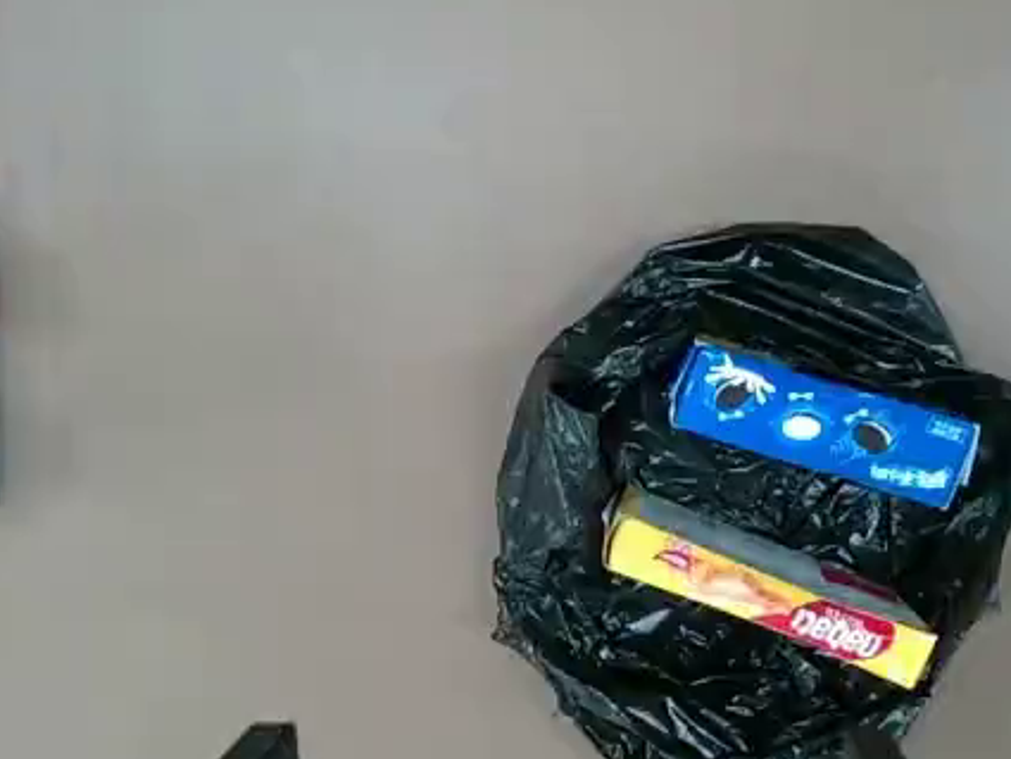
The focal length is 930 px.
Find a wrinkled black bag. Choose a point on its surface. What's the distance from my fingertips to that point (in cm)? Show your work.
Where the fingertips would meet: pixel (576, 743), depth: about 15.6 cm
Wrinkled black bag: pixel (712, 710), depth: about 61.5 cm
Ahead = object depth - fingertip depth = 61.5 - 15.6 = 45.9 cm
Right of the fingertips: about 6.6 cm
Down from the fingertips: about 12.7 cm
Straight-line distance = sqrt(ahead^2 + right^2 + down^2) = sqrt(45.9^2 + 6.6^2 + 12.7^2) = 48.1 cm
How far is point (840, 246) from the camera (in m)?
0.546
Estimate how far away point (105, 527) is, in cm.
62.2
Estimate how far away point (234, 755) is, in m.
0.132
